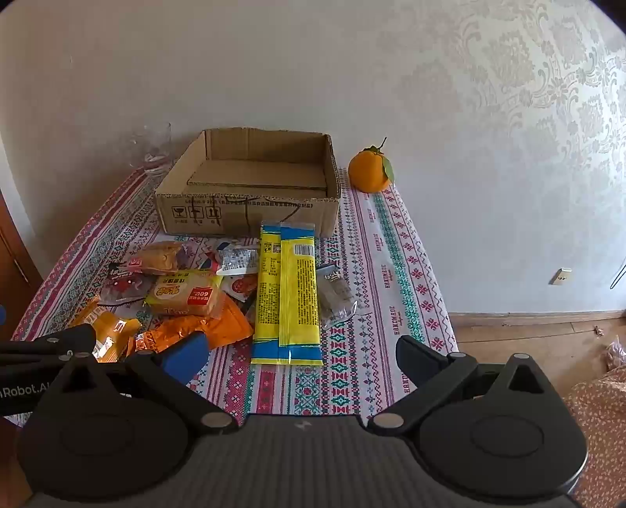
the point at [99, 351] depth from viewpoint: 23 cm
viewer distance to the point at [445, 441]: 5 cm
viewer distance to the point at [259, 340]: 27 cm
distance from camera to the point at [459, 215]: 68 cm
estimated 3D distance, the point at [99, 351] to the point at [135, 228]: 24 cm
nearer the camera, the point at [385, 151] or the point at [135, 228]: the point at [135, 228]
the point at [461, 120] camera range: 51 cm
